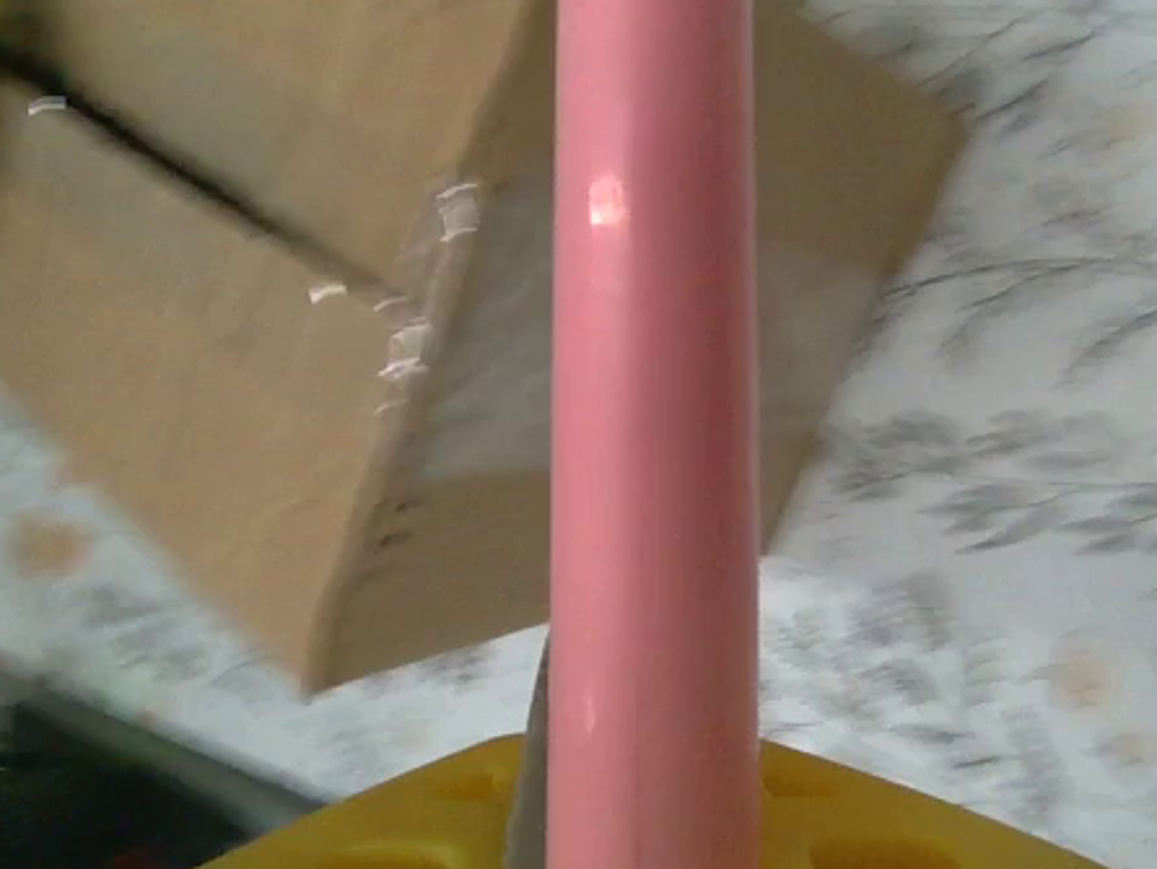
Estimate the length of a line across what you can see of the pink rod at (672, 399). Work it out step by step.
Real size ≈ 1.2 cm
Opposite edges: (555, 398), (753, 401)
Size in the image = √((753 − 555)² + (401 − 398)²) = 198 px
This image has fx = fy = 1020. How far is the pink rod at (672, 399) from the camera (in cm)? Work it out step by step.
Distance from the camera = focal length × real size / size in the image = 1020 × 1.2 / 198 = 6.2 cm
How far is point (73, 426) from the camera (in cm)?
20.4
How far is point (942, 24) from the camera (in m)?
0.270
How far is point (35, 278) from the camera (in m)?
0.210
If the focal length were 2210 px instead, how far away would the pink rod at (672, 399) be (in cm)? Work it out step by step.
Distance from the camera = focal length × real size / size in the image = 2210 × 1.2 / 198 = 13.4 cm
